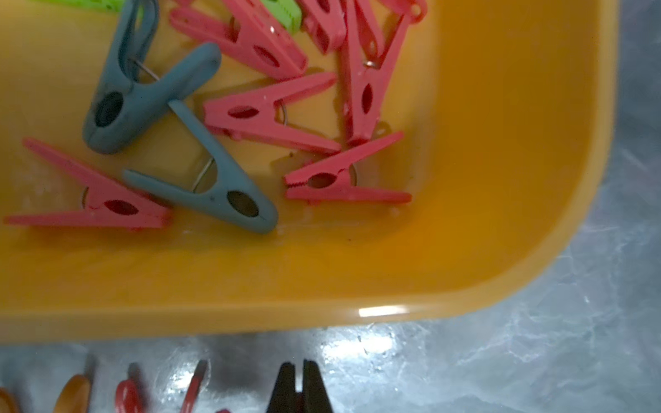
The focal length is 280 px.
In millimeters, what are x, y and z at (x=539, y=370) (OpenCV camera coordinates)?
(108, 80, 155)

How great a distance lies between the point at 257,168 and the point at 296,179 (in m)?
0.018

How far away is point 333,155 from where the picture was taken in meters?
0.117

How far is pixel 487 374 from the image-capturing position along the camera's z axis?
0.483ft

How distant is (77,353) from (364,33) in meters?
0.173

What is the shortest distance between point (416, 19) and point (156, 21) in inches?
4.28

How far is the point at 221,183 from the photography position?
0.338ft

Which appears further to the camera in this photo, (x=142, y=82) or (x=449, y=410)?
(x=449, y=410)

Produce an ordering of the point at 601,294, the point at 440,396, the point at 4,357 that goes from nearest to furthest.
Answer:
the point at 4,357
the point at 440,396
the point at 601,294

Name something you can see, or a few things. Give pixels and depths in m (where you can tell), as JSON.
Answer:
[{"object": "storage box", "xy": [350, 312]}, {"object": "clothespins", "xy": [265, 113], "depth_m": 0.110}]

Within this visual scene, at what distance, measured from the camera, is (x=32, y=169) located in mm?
98

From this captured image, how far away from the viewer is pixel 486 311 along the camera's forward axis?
0.488 ft

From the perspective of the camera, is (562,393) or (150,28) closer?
(150,28)

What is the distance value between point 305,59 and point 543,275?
0.513ft

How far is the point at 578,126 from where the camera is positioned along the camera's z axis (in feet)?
0.260

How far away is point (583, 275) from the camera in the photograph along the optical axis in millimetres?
164

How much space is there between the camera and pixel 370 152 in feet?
0.398

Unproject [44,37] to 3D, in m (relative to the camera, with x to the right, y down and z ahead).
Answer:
(-0.112, -0.062, 0.101)
